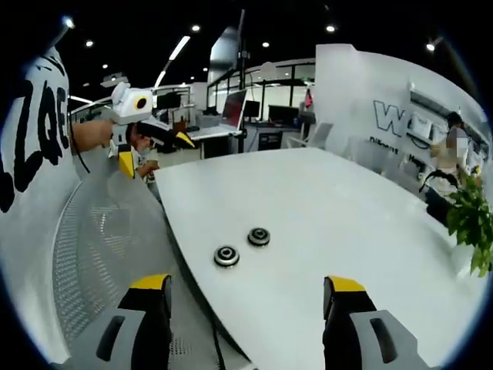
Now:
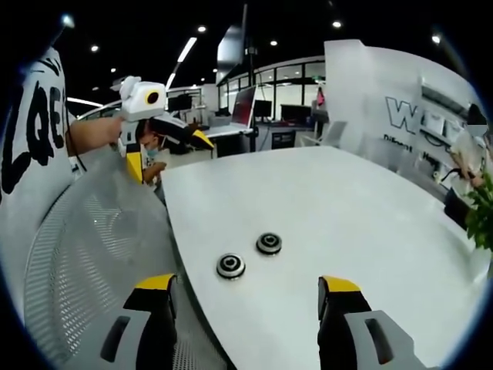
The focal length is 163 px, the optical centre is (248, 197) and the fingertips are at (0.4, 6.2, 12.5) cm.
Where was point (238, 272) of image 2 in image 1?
[233, 261]
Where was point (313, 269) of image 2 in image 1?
[303, 262]
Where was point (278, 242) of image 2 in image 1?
[267, 235]
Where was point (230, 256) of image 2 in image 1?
[226, 247]
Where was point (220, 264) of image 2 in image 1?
[217, 254]
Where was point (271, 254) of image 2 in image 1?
[261, 246]
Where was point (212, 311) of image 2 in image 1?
[211, 294]
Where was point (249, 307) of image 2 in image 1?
[244, 291]
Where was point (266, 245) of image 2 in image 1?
[256, 238]
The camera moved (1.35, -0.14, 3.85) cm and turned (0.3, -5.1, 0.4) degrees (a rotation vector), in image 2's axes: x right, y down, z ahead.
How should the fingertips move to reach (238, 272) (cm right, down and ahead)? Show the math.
Same point in image 1: (233, 261)
Lens distortion: too large to triangulate
Depth ~ 21.4 cm
Right of the camera ~ -1.4 cm
Down from the camera ~ 10.7 cm
Offset = (right, down, depth) - fingertips = (-1.4, 10.7, 21.4) - (0.4, 6.2, 12.5) = (-1.8, 4.5, 8.9) cm
Would the fingertips close on that exact spot? no
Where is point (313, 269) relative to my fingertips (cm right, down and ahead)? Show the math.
Same point in image 1: (303, 262)
Lens distortion: too large to triangulate
Depth ~ 23.4 cm
Right of the camera ~ 10.8 cm
Down from the camera ~ 11.9 cm
Offset = (right, down, depth) - fingertips = (10.8, 11.9, 23.4) - (0.4, 6.2, 12.5) = (10.4, 5.7, 10.9) cm
Would the fingertips close on that exact spot? no
